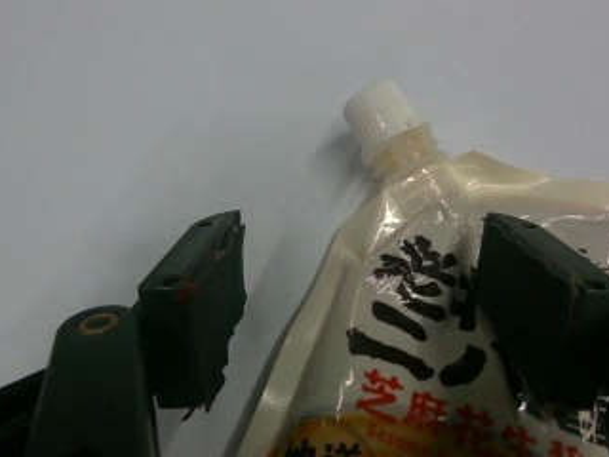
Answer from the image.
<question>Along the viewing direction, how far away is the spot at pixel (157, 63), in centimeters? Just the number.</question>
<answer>15.0</answer>
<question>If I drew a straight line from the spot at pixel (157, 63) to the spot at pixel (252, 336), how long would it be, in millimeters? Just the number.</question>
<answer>104</answer>
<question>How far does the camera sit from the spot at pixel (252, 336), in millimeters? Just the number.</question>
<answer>109</answer>
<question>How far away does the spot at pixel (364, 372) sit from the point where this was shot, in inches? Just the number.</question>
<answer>3.4</answer>
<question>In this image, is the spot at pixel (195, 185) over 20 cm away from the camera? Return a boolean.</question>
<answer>False</answer>
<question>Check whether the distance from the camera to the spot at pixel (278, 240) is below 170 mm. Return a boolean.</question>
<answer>True</answer>
